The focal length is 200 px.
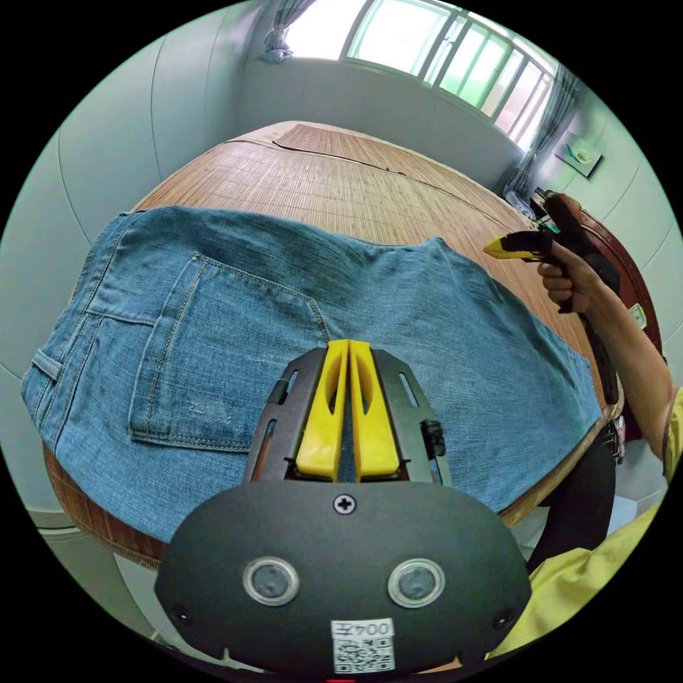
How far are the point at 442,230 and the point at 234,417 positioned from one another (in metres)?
0.45

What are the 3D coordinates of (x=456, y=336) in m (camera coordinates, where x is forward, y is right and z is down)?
(0.210, 0.132, -0.006)

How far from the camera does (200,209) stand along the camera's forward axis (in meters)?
0.15

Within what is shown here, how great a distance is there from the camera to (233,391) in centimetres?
12.4

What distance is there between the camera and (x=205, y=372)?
120 mm

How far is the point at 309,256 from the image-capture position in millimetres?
190

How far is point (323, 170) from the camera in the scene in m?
0.35

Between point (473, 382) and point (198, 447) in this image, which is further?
point (473, 382)

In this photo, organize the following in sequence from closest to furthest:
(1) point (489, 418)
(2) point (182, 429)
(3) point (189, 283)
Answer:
(2) point (182, 429)
(3) point (189, 283)
(1) point (489, 418)

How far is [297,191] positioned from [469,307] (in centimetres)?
33.0

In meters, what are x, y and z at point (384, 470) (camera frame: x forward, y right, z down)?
(0.059, 0.015, 0.044)

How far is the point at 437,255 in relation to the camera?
0.26 metres

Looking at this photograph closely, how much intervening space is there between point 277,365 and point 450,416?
0.16 m

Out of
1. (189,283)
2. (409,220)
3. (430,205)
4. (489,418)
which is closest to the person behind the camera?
(189,283)

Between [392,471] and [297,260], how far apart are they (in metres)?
0.19

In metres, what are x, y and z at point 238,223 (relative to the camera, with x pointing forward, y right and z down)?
(0.162, -0.100, -0.116)

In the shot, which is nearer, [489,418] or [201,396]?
[201,396]

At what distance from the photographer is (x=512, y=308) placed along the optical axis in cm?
27.2

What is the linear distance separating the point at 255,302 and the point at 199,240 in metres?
0.09

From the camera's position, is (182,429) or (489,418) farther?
(489,418)

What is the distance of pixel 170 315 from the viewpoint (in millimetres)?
119

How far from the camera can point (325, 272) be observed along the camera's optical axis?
7.65 inches

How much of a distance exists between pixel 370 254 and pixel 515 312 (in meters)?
0.28
